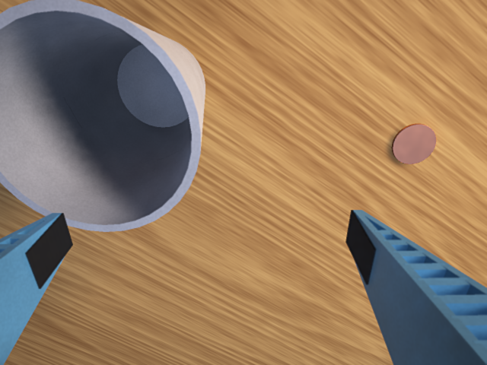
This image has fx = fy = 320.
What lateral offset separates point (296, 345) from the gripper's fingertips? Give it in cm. right 5.9 cm
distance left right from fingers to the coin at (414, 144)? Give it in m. right 0.117 m
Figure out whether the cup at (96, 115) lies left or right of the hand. left
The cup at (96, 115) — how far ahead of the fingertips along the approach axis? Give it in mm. about 71 mm
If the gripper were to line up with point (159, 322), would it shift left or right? left
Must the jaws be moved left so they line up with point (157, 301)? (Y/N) Y
